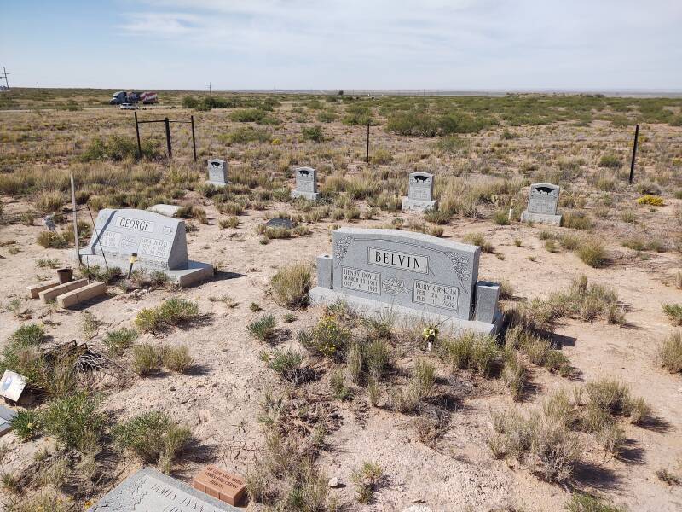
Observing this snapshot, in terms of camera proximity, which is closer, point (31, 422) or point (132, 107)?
point (31, 422)

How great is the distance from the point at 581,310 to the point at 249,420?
5342 mm

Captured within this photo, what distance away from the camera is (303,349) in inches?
259

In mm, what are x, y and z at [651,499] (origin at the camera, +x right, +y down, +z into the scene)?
(2574, 2016, 4062)

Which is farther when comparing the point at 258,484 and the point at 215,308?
the point at 215,308

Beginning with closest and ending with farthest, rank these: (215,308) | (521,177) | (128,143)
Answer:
1. (215,308)
2. (521,177)
3. (128,143)

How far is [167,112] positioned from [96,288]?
50773 mm

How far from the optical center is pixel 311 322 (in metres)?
7.36

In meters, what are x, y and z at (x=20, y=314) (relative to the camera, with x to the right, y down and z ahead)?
(-4.99, 0.91, 7.62)

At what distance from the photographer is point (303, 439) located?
15.8 feet

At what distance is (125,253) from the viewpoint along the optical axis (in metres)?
9.35

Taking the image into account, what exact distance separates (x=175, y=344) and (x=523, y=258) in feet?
24.3

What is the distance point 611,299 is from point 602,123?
43.1 m

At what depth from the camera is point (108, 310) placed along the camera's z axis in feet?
26.1

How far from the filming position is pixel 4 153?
24.5 meters

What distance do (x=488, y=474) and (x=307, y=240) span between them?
8.25m

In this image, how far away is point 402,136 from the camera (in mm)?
35156

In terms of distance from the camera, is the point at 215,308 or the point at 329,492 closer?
the point at 329,492

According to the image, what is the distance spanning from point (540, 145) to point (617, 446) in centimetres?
2662

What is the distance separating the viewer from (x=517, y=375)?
563 centimetres

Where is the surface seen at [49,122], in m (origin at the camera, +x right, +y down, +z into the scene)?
(-24.77, -11.35, 41.72)

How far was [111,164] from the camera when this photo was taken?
21.1 metres

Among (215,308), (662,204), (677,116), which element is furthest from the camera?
(677,116)
